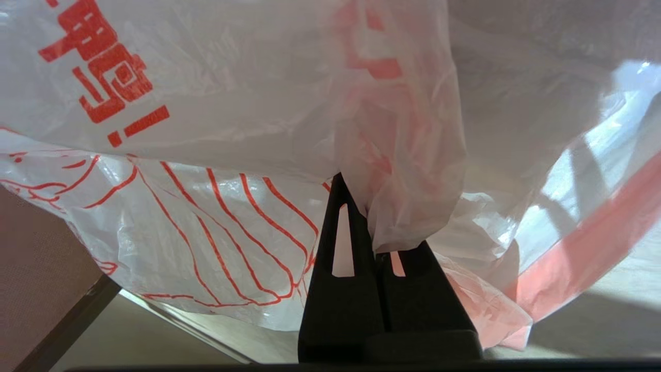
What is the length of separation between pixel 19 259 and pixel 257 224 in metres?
0.175

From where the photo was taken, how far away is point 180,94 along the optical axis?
0.152 metres

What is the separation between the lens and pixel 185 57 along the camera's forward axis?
145 mm

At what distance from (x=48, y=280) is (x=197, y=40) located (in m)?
0.225

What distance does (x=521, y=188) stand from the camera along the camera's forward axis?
0.491 ft

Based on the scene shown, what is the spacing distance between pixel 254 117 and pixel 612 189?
15.5cm

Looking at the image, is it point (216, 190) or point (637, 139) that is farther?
point (216, 190)

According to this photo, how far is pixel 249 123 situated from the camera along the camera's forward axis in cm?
14.9

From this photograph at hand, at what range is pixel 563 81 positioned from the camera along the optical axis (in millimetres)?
121

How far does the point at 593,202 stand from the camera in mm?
145

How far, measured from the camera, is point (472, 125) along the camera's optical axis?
140 millimetres

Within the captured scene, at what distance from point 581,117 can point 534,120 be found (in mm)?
16

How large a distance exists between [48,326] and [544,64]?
354 mm

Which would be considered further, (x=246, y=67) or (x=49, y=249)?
(x=49, y=249)

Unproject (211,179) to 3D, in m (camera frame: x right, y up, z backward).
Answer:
(-0.063, 0.006, -0.175)

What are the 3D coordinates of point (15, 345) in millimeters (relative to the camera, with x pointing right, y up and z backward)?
(-222, -109, -232)

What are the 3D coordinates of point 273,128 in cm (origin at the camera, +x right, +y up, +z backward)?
(-2.6, 2.7, -14.6)

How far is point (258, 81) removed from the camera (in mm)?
140

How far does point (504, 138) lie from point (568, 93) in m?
0.027

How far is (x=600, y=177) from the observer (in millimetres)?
138

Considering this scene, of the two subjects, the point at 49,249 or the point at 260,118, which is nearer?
the point at 260,118
